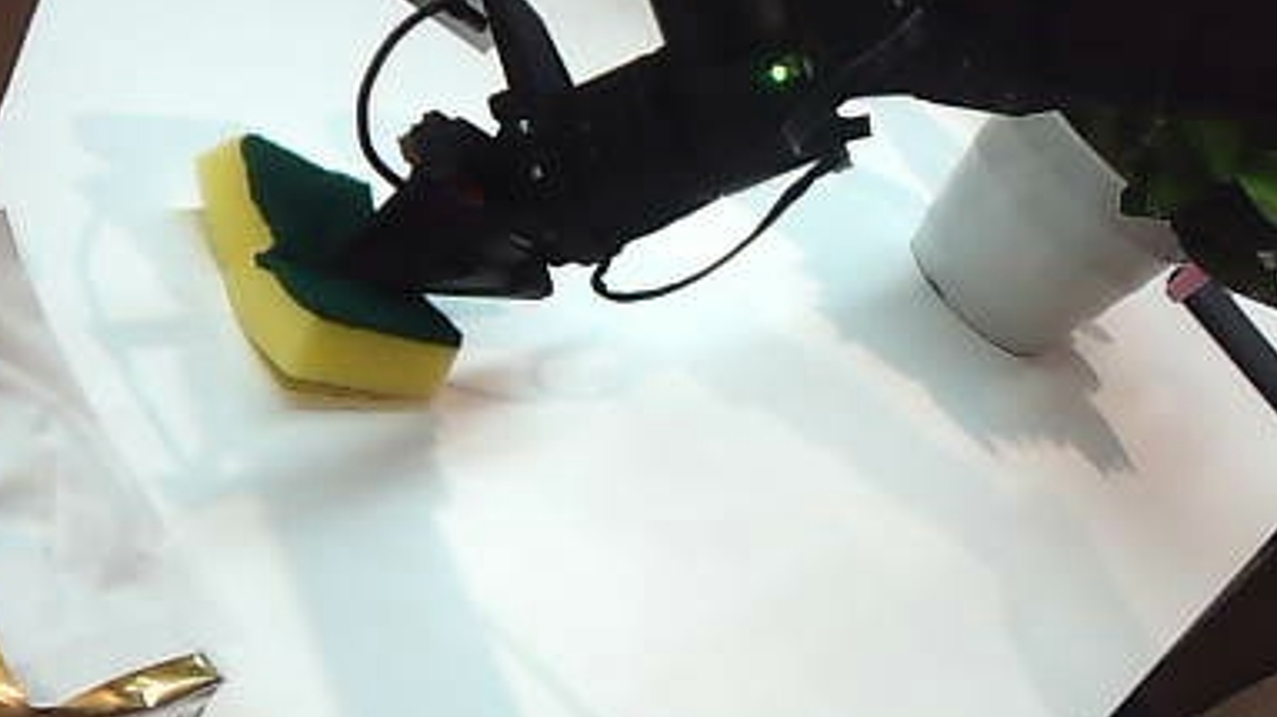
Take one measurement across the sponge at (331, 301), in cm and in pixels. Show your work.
Actual size ≈ 10.8 cm
Edges: (233, 141), (389, 394)
Apparent size = √((389 - 233)² + (394 - 141)²) = 297 px
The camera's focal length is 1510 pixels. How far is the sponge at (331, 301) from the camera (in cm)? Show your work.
Depth = focal length · actual size / apparent size = 1510 · 10.8 / 297 = 54.9 cm
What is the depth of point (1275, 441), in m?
1.19
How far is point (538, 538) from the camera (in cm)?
57.3
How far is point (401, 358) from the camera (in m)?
0.56
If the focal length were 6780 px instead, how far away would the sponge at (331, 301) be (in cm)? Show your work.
Depth = focal length · actual size / apparent size = 6780 · 10.8 / 297 = 246.5 cm
